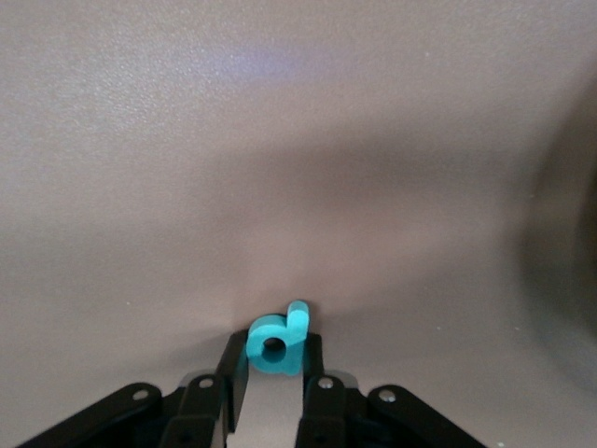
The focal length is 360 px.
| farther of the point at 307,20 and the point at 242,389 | the point at 242,389 |
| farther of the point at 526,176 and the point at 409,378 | the point at 409,378 |
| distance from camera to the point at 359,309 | 155 mm |
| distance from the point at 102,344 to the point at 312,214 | 113 mm |
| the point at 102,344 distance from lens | 162 mm |
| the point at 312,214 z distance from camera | 144 mm |
